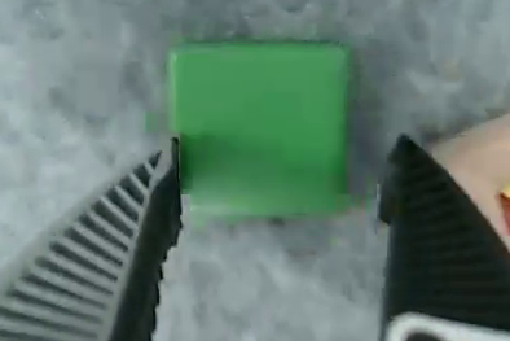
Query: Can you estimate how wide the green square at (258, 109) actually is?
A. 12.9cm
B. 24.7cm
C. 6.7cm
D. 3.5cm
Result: D. 3.5cm
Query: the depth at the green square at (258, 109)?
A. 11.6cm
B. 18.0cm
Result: A. 11.6cm
